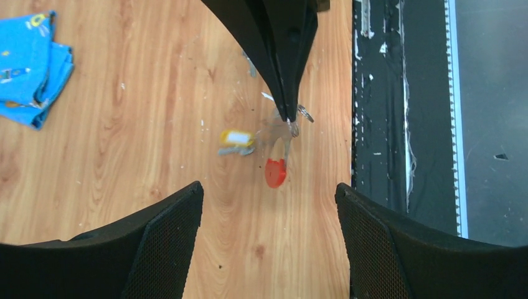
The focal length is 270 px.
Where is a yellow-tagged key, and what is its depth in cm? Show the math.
Location: (233, 137)
Opposite edges: (220, 137), (253, 138)
Size in the image = √((253 − 220)² + (138 − 137)²) = 33 px
True size ≈ 4.8 cm
Distance from the camera = focal length × true size ÷ size in the image = 270 × 4.8 ÷ 33 = 39.3 cm
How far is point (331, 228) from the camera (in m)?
0.343
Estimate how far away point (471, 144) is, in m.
0.327
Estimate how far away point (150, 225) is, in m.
0.087
